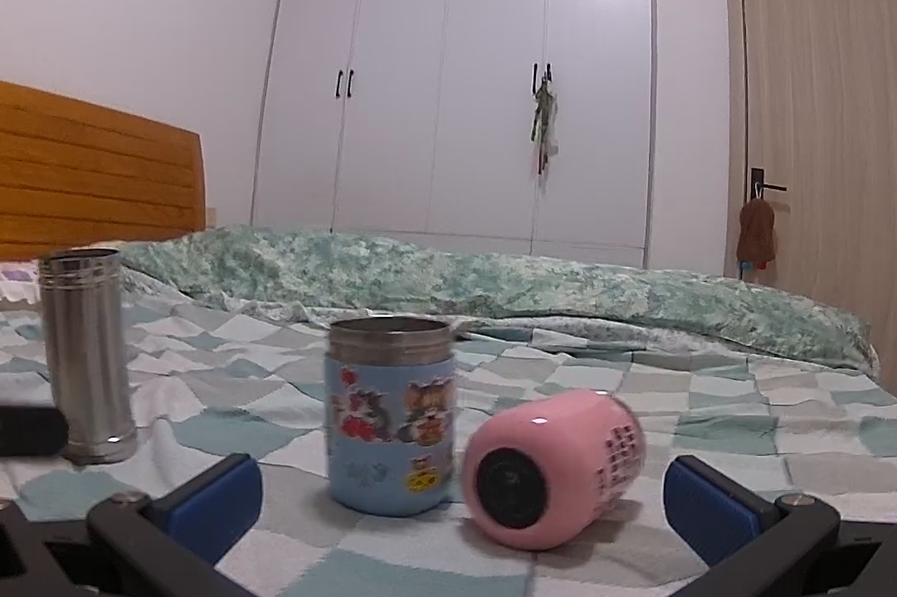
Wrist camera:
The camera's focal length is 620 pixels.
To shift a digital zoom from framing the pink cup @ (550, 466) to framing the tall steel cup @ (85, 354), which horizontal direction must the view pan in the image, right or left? Left
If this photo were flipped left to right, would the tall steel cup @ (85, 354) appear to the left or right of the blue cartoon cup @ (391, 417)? Right
